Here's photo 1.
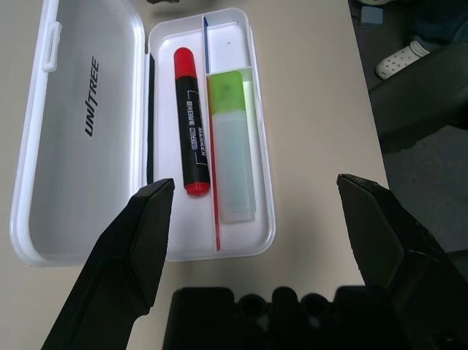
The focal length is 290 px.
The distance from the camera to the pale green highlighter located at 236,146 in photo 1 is 20.3 cm.
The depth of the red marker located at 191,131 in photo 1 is 20.5 cm.
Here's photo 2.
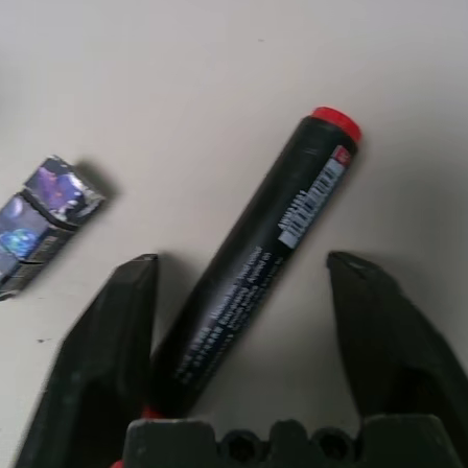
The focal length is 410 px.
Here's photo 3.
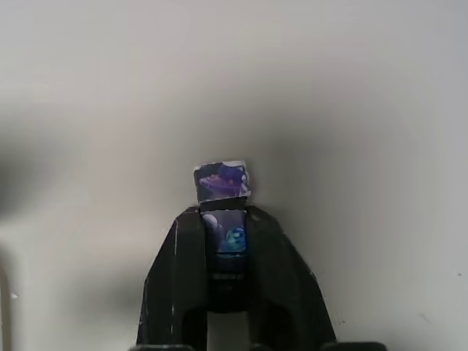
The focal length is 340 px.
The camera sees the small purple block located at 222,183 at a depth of 10.7 cm.
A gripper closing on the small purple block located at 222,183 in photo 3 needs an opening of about 1.7 cm.
